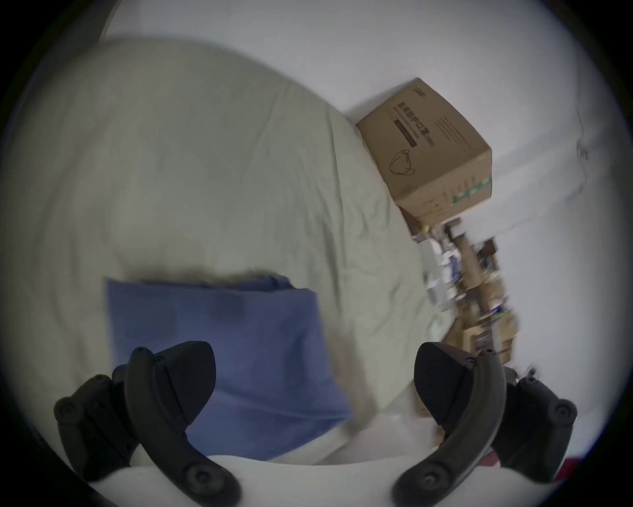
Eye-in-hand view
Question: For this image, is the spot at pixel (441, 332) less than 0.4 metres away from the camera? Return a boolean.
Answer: False

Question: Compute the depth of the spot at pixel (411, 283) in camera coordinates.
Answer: About 0.542 metres from the camera.

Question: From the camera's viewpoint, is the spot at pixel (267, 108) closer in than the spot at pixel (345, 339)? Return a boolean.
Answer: False

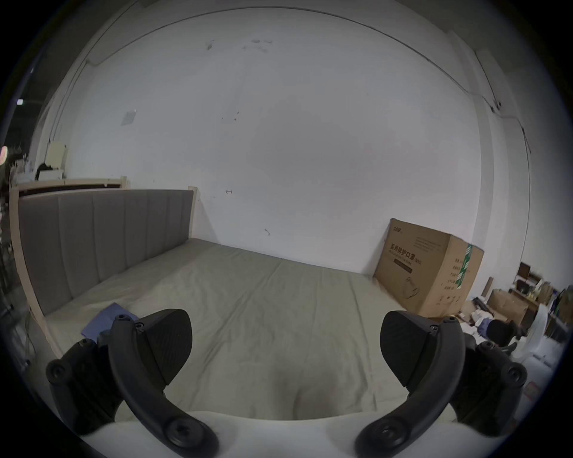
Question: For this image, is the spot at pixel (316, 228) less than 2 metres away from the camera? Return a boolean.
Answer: True

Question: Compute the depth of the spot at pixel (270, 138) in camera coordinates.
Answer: About 1.079 metres from the camera.

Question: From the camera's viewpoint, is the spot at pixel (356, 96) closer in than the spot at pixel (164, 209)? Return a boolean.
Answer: False

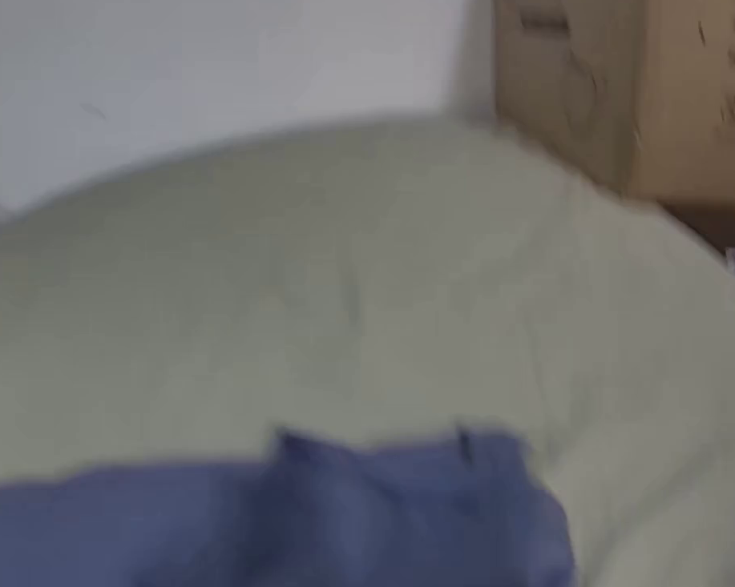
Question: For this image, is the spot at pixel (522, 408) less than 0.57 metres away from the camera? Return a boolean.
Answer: True

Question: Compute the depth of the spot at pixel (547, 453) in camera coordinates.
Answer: About 0.229 metres from the camera.

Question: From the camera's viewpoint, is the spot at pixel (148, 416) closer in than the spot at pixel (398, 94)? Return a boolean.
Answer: True

